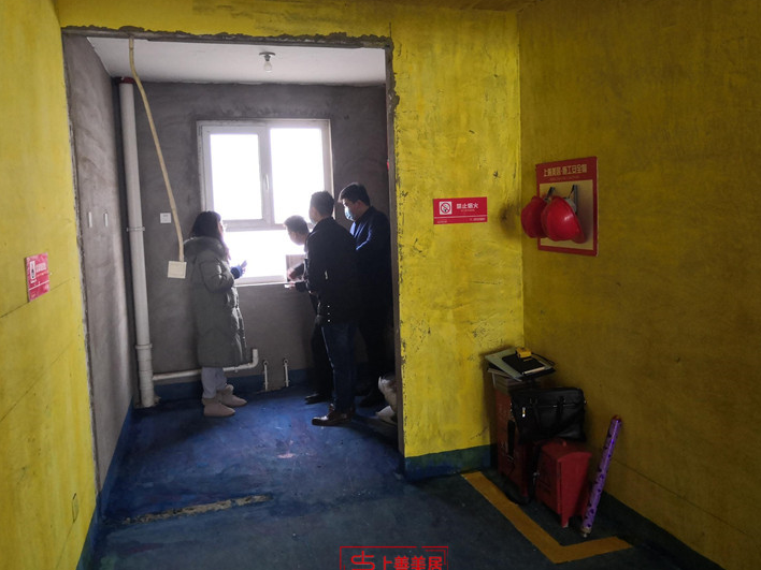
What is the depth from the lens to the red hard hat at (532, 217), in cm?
371.1
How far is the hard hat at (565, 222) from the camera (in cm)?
348.3
